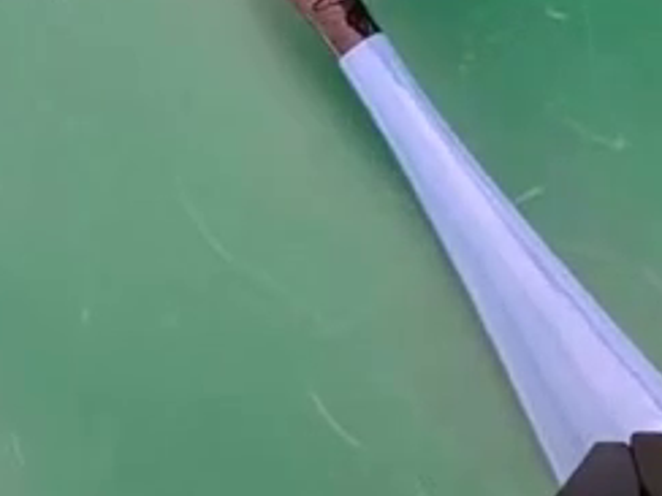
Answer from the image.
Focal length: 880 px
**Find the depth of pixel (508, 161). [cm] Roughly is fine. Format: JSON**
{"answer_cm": 12}

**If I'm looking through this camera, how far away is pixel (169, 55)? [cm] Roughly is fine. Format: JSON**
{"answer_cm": 16}

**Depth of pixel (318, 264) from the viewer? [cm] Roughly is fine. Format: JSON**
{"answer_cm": 12}

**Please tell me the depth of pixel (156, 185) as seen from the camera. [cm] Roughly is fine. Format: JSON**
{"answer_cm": 14}

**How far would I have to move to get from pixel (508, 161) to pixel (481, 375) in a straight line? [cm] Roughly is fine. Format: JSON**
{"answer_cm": 3}

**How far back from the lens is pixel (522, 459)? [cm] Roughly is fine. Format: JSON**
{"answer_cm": 10}

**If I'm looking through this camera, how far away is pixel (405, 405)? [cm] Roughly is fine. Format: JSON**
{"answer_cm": 11}

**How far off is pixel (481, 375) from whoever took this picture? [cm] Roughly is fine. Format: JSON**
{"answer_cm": 11}

